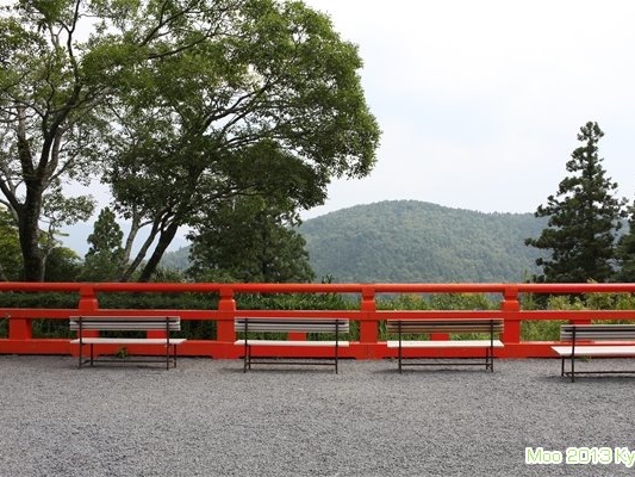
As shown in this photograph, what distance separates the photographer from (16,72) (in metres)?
14.2

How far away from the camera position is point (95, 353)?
10117 millimetres

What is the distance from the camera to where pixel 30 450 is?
5673 millimetres

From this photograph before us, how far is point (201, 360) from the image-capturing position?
9720 mm

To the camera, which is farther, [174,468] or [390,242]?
[390,242]

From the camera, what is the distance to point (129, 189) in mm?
16326

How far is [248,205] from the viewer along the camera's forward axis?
20.5m

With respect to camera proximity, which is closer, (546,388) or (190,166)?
(546,388)

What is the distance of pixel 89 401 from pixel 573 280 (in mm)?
32893

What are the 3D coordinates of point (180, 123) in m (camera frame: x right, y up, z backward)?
(-3.73, 3.13, -18.21)

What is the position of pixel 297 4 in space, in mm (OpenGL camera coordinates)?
(-444, 5154, -14647)

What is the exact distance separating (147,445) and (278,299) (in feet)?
21.1

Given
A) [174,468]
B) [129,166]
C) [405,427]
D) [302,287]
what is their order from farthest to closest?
[129,166] → [302,287] → [405,427] → [174,468]

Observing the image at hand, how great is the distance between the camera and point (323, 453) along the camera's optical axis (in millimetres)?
5426

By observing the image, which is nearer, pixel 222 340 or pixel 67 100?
pixel 222 340

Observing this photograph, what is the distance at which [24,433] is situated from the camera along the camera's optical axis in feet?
20.2

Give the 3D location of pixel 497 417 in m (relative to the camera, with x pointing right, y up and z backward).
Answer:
(1.78, -1.77, -6.52)

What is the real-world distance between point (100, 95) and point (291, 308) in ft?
25.2

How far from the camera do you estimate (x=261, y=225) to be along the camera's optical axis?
27575 mm

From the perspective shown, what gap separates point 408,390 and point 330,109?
9.16 m

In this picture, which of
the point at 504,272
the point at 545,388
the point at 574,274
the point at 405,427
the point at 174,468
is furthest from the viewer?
the point at 504,272

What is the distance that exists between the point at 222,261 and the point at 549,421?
1816cm

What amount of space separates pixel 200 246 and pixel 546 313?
1824 cm
